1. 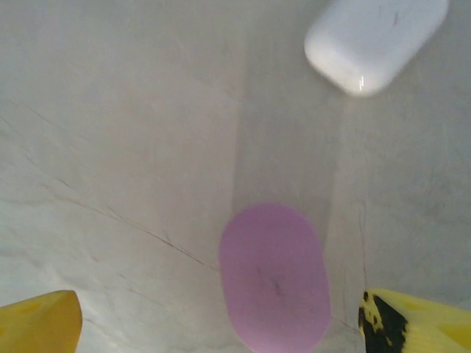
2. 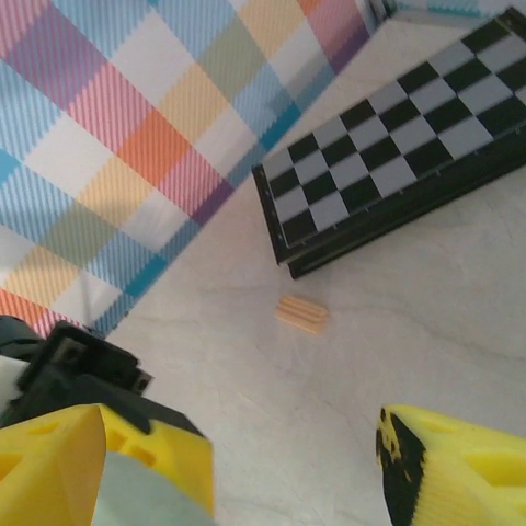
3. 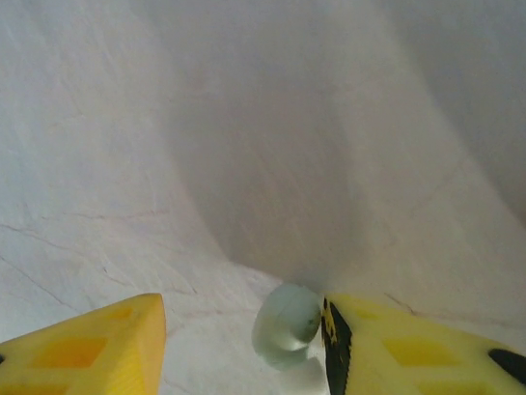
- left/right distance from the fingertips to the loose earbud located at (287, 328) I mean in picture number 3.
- 0.4 in to the right
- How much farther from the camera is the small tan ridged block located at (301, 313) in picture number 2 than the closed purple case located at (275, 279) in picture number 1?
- 14.7 in
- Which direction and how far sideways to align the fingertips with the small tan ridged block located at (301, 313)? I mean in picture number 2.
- 3.0 in to the right
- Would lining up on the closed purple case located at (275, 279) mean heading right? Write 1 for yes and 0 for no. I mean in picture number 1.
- 1
